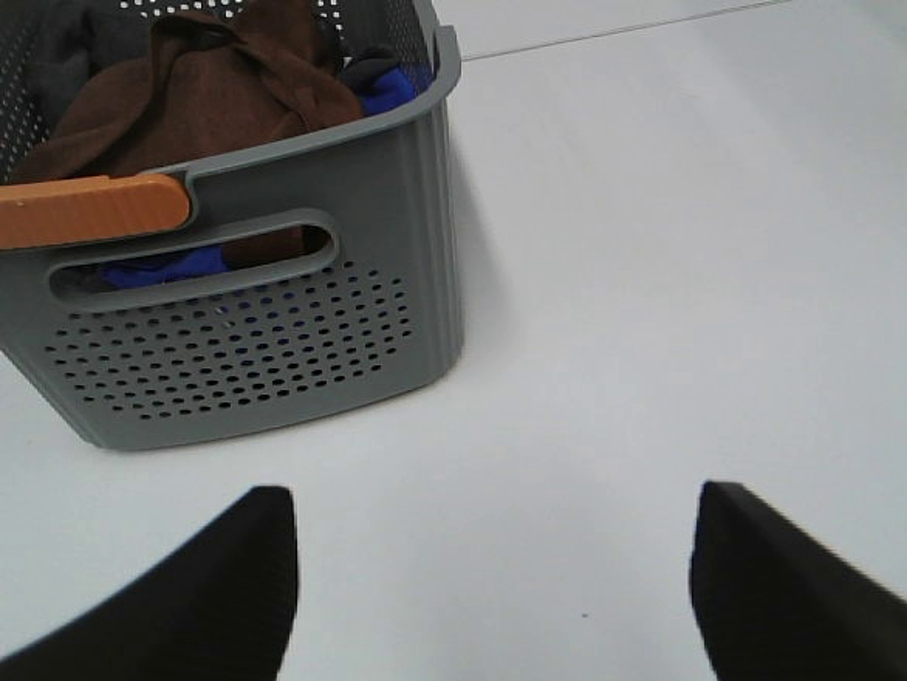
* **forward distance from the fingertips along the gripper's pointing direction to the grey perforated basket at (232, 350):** 25 centimetres
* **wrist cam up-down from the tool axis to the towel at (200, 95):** 4 centimetres up
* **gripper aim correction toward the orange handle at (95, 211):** 15 centimetres to the left; 1 centimetre up
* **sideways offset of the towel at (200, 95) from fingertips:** 17 centimetres to the left
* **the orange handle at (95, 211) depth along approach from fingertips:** 19 centimetres
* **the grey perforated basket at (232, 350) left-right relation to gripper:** Left
